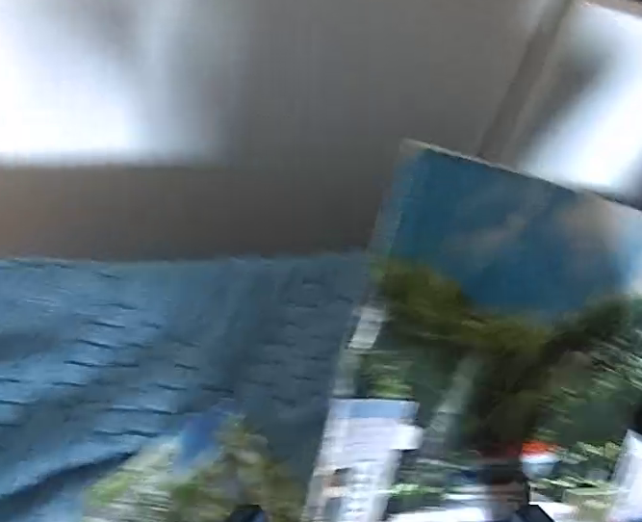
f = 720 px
Is the distance from the camera to point (339, 7) smaller than the distance from the camera to point (380, 123)?
Options: No | Yes

Yes

What's the camera depth reading for point (377, 69)?
Options: 589 mm | 352 mm | 211 mm

352 mm

How far is point (377, 69) from point (213, 36)?
Options: 257 mm | 176 mm | 83 mm | 121 mm

83 mm

Which is farther from the spot the photo was taken from, point (626, 359) or point (234, 365)?
Options: point (234, 365) | point (626, 359)

point (234, 365)

Estimate the distance from the camera to point (575, 50).
Options: 335 mm | 715 mm | 157 mm

335 mm

Is it more than 800 mm from the camera to point (213, 36)?
Options: Yes | No

No

